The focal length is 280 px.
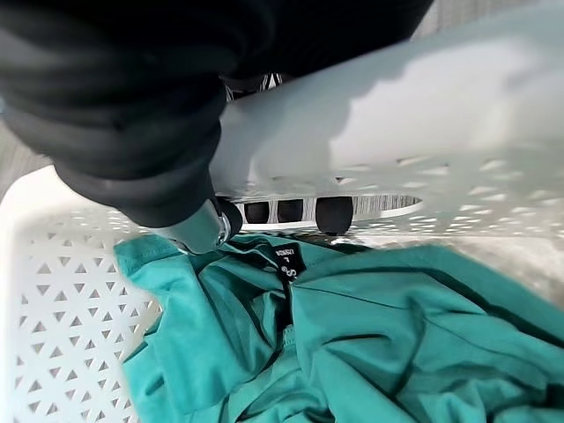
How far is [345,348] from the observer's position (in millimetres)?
152

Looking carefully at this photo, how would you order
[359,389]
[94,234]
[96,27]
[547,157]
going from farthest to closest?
[94,234]
[359,389]
[547,157]
[96,27]

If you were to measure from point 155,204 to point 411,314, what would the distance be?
0.141 meters

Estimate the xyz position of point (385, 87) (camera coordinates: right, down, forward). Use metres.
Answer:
(0.026, -0.030, 0.062)

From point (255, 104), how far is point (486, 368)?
0.165 meters

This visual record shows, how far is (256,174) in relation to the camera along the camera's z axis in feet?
0.288

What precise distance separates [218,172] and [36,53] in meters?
0.057

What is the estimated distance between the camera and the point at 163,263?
7.52 inches

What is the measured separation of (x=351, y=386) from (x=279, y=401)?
0.175 ft

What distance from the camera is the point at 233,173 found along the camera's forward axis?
0.091 metres

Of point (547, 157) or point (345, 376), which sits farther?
point (345, 376)

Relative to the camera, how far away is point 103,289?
173mm

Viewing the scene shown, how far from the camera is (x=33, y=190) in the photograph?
12.2 cm

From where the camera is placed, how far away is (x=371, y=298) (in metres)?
0.155

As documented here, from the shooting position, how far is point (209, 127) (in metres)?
0.061

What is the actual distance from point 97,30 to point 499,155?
0.264 feet

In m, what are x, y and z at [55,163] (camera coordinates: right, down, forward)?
(-0.045, -0.013, 0.060)

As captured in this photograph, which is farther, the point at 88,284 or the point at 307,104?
the point at 88,284

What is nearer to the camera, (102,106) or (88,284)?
(102,106)

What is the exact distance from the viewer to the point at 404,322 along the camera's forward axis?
5.83 inches

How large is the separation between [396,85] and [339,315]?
128 millimetres

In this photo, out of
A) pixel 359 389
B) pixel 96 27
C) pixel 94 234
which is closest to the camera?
pixel 96 27

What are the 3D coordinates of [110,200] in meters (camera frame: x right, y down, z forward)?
(-0.037, -0.006, 0.066)
